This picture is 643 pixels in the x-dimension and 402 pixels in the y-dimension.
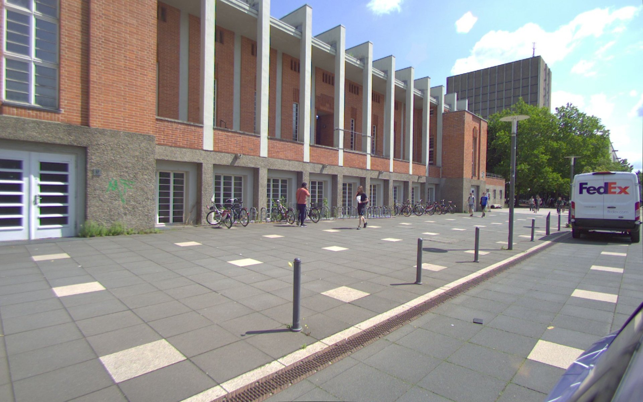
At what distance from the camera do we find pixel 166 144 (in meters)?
13.1

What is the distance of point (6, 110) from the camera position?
8329mm

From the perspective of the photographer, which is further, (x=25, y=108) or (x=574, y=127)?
(x=574, y=127)

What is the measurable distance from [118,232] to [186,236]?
195cm

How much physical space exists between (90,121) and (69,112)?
543 mm

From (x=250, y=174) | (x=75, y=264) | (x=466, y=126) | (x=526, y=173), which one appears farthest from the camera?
(x=526, y=173)

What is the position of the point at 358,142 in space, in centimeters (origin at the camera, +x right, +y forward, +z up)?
(328, 2608, 415)

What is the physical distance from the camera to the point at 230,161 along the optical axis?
15.2 metres

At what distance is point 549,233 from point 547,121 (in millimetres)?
50709

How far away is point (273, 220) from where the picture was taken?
15.8m

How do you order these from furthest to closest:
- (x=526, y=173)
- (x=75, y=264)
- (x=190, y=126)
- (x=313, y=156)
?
(x=526, y=173) → (x=313, y=156) → (x=190, y=126) → (x=75, y=264)

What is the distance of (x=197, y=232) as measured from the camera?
11163 millimetres

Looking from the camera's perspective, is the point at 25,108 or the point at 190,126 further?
the point at 190,126

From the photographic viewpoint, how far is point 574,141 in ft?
190

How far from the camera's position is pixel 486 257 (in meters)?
8.33

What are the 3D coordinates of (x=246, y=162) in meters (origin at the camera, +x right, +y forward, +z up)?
(-3.34, 15.77, 1.57)

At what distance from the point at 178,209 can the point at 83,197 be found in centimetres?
476

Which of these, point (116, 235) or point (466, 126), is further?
point (466, 126)

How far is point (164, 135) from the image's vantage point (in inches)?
514

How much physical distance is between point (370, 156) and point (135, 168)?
15.7m

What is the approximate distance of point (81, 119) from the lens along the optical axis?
9.50 metres

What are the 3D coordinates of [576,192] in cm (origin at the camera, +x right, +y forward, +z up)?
(1006, 1289, 19)

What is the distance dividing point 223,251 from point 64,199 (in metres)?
5.26
